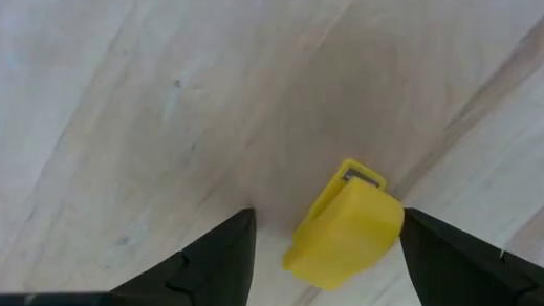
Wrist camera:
Going straight from the yellow stapler at (343, 225) to the point at (149, 235) covers 66 millimeters.
Going straight from the point at (414, 88) to the point at (243, 263) covers 70 millimeters.
Going straight from the point at (324, 116) to the point at (132, 40) covers 58 millimeters.
Going straight from the point at (16, 30) to the point at (500, 255) covers 134 millimeters.
Along the camera's viewing axis, the yellow stapler at (343, 225) is 96 millimeters out.
